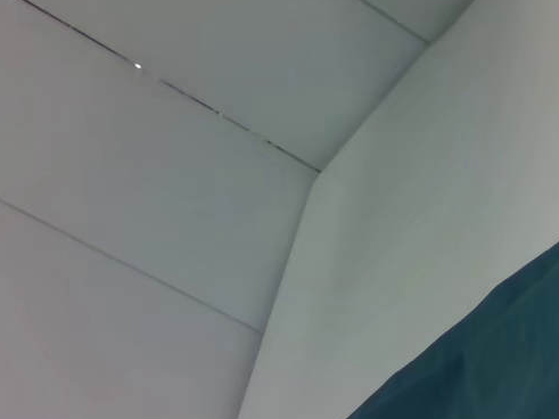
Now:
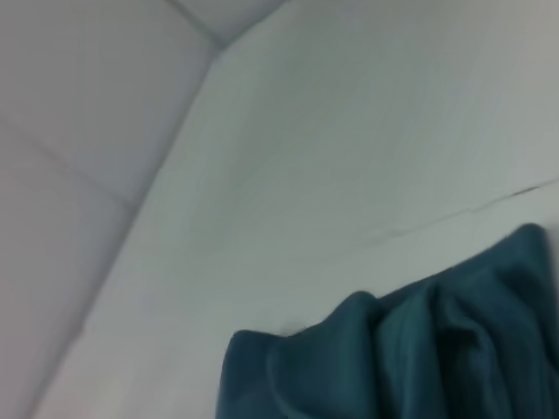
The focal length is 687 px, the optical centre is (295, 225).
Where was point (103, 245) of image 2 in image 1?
[237, 368]
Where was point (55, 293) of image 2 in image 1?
[201, 418]
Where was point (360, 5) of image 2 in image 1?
[426, 103]
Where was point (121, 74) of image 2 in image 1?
[233, 214]
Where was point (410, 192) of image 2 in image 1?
[489, 242]
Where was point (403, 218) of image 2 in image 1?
[486, 265]
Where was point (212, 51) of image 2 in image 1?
[310, 179]
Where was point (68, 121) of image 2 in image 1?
[193, 262]
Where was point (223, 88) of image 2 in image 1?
[323, 206]
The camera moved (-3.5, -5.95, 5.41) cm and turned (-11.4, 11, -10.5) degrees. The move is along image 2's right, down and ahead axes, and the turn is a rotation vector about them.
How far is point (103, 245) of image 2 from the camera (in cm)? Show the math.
In image 1: (237, 368)
Lens distortion: small
Corrected for the turn = (237, 368) rotated by (11.4, -11, 10.5) degrees = (90, 207)
Parallax in y = 207 - 245 = -38 px
Pixels from centre = 207 - 225 = -18 px
Depth = (focal length * move down - pixels from centre * move ahead) / parallax = (687 * (-5.95) - (-18) * 5.41) / (-38) = (-4087.65 - (-97.38)) / (-38) = -3990.27 / (-38) = 105.0 cm
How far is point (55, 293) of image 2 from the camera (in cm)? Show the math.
In image 1: (201, 418)
Lens distortion: small
Corrected for the turn = (201, 418) rotated by (11.4, -11, 10.5) degrees = (45, 250)
Parallax in y = 250 - 293 = -43 px
Pixels from centre = 250 - 225 = 25 px
Depth = (focal length * move down - pixels from centre * move ahead) / parallax = (687 * (-5.95) - 25 * 5.41) / (-43) = (-4087.65 - 135.25) / (-43) = -4222.9 / (-43) = 98.2 cm
